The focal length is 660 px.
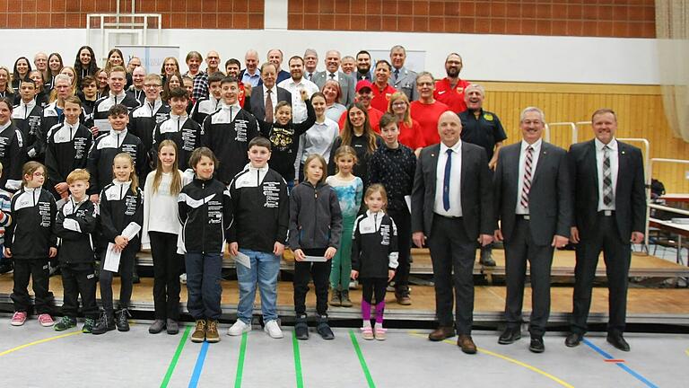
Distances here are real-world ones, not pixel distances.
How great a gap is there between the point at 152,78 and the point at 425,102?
2.75 metres

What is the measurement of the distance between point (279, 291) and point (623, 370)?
9.83 ft

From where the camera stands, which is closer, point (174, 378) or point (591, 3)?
point (174, 378)

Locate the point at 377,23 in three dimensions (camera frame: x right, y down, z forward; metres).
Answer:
(0.60, -3.13, 12.08)

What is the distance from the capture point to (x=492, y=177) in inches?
199

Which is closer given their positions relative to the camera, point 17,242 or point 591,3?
point 17,242

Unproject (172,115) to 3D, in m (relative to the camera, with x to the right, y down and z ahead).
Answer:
(-1.60, -0.73, 6.11)

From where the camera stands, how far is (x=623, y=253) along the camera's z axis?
5.06 m

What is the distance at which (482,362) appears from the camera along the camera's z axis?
186 inches

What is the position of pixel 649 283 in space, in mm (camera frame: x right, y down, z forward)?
(3254, 951, 6992)

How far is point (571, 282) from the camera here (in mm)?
6965

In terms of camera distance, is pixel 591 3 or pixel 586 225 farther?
pixel 591 3

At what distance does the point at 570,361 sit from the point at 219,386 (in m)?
2.52

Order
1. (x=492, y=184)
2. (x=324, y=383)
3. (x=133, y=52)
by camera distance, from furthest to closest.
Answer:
(x=133, y=52)
(x=492, y=184)
(x=324, y=383)

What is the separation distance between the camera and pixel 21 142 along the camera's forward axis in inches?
248

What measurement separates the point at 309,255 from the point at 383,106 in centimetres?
250

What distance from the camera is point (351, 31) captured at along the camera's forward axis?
12.1m

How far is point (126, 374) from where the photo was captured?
4.32 meters

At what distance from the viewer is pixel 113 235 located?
5207mm

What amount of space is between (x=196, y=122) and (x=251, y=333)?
2144 mm

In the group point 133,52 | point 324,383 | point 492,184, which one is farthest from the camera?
point 133,52

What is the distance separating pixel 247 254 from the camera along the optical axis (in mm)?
5223

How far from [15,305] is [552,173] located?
447 centimetres
